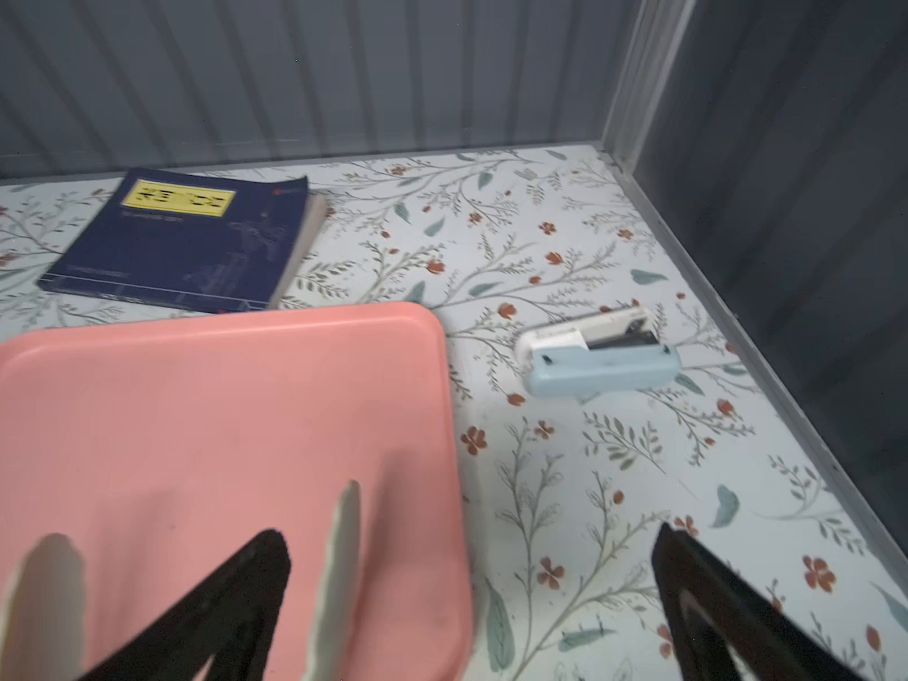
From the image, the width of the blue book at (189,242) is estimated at 18.4 cm.
